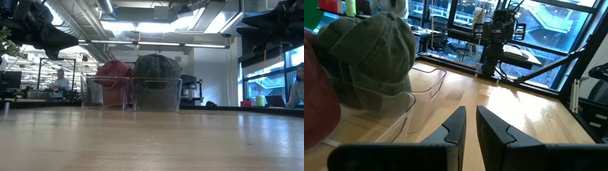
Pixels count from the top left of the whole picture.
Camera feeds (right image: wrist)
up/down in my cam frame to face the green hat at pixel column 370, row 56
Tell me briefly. Move the hand up.
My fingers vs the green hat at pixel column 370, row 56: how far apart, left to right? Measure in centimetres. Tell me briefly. Roughly 16.9 cm to the left.
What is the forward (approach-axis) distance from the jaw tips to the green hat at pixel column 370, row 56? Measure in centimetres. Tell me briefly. 18.3 cm forward.
